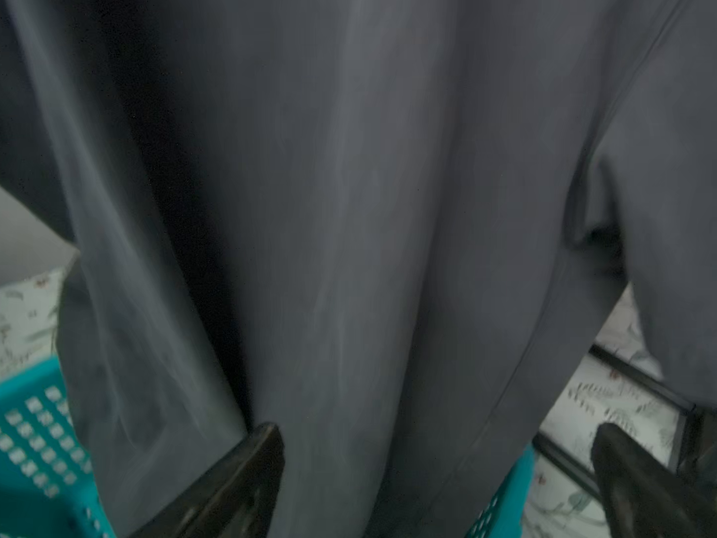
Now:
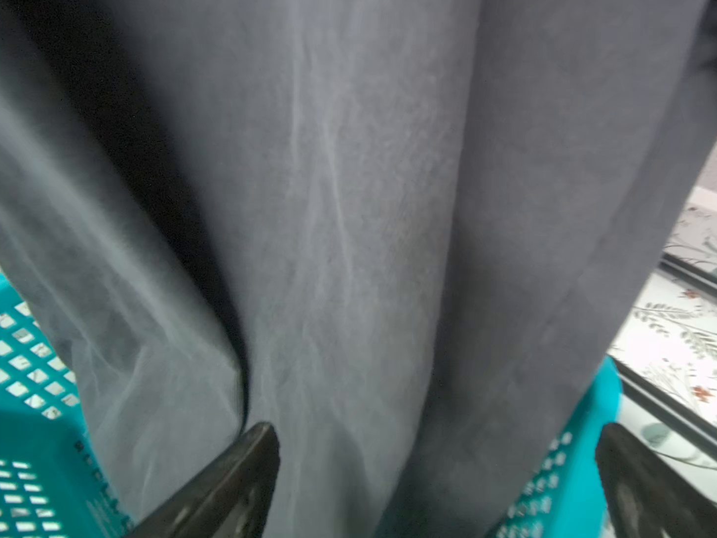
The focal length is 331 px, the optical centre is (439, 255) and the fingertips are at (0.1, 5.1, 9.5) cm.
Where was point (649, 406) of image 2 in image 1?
[574, 476]
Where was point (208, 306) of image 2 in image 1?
[228, 383]
